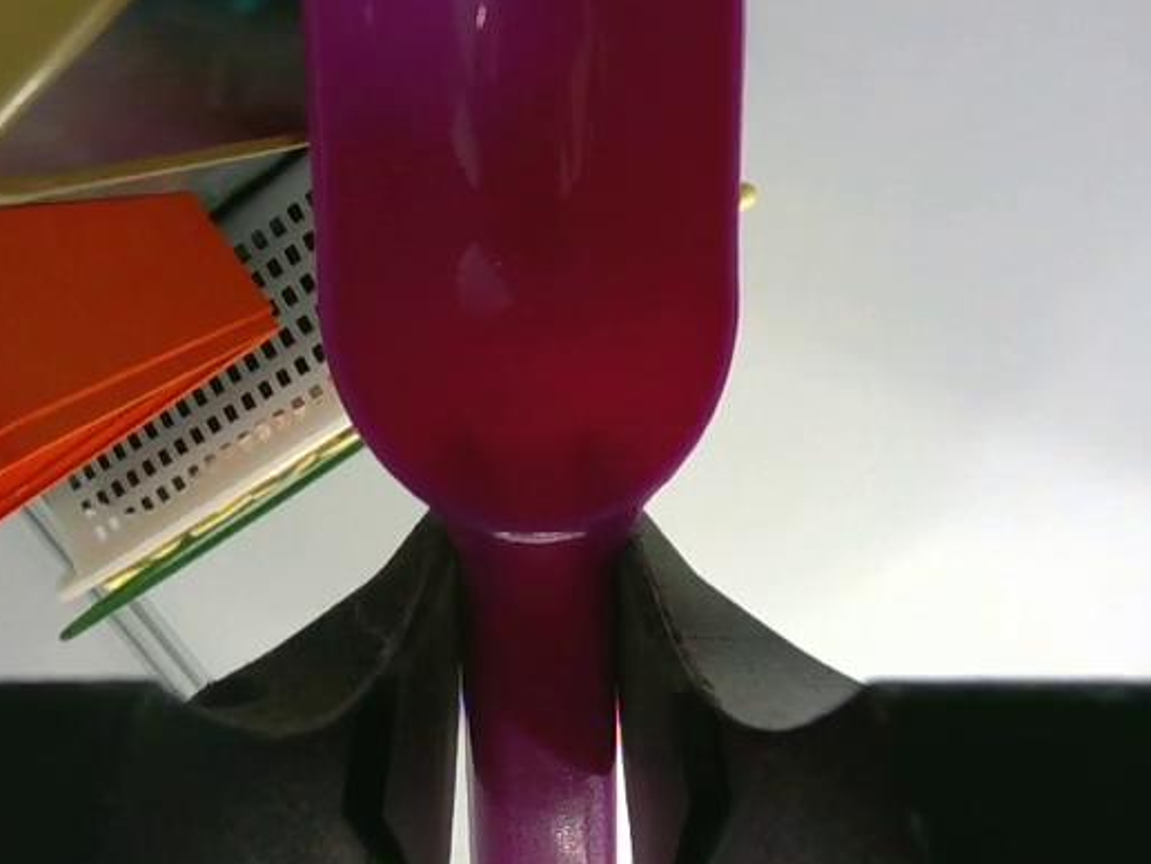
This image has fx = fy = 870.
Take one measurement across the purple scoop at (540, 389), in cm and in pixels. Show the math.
Actual size ≈ 5.0 cm
Opposite edges: (341, 389), (720, 389)
Size in the image = 720 - 341 = 379 px
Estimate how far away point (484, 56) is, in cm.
10.4
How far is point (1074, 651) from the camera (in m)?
0.598
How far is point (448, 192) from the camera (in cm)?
10.8
